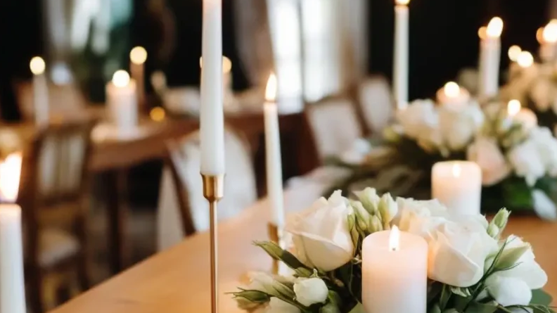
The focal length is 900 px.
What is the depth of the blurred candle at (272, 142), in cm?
132.0
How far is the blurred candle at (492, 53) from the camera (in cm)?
260.5
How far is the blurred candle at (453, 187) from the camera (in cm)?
160.9
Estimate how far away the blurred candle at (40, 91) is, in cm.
396.9
